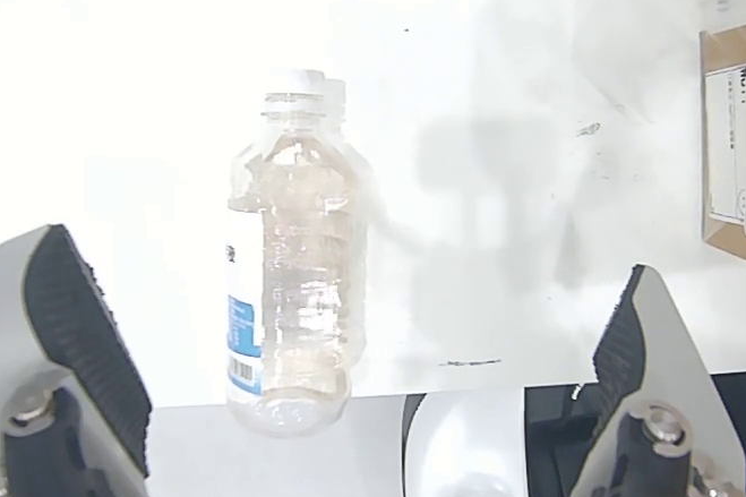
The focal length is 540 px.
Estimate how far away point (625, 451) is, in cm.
8.3
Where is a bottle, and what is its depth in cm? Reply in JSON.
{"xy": [294, 187], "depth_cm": 27.2}
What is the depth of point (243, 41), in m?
0.290
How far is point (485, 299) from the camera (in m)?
0.310
